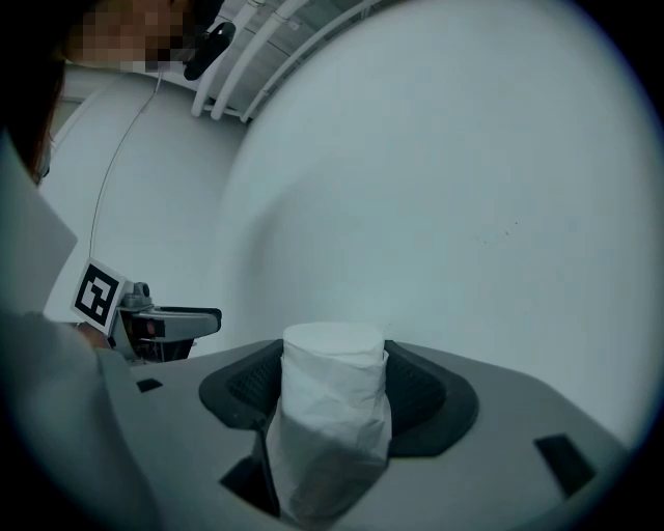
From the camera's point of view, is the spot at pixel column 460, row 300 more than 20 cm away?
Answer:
No.
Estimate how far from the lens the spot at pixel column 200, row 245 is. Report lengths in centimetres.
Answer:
78.8 cm.
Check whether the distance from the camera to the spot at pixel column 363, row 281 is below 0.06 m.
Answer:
No.
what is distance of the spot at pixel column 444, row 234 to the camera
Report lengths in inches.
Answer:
3.5 in.
